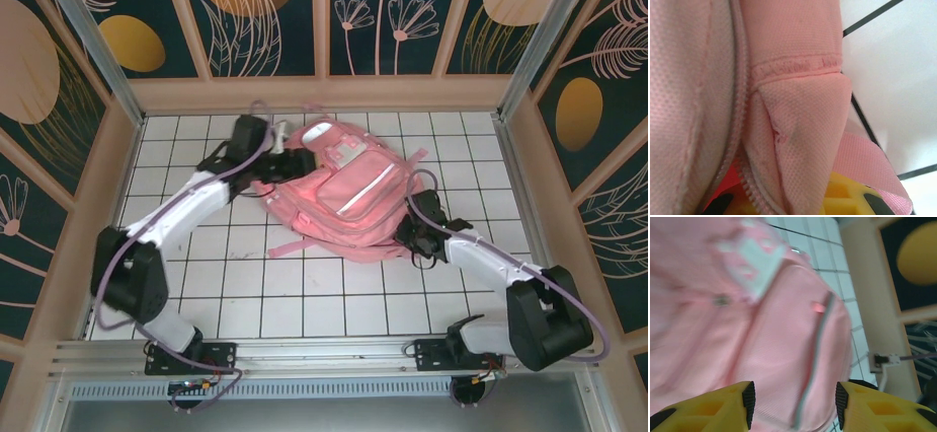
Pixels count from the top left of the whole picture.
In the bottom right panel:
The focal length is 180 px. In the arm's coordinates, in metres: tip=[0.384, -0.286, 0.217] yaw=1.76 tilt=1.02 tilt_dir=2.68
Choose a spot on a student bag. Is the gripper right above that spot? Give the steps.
Student bag: at (784, 328)
Where the gripper would land: (718, 384)
Error right in the image ≈ 0.076 m
Error up in the image ≈ 0.067 m
Image right, in the arm's axes = (cos(yaw), sin(yaw)) = (cos(1.76), sin(1.76)) = (-0.188, 0.982)
Image up, in the arm's axes = (-sin(yaw), cos(yaw)) = (-0.982, -0.188)
Move = error right × image right + error up × image up = 0.076 × (-0.188, 0.982) + 0.067 × (-0.982, -0.188) = (-0.080, 0.062) m
New position = tip + move = (0.384, -0.286) + (-0.080, 0.062) = (0.304, -0.224) m
Distance to move = √((-0.080)² + 0.062²) = 0.101 m
Lined up (within 0.02 m)? 0.101 ≥ 0.02, so no
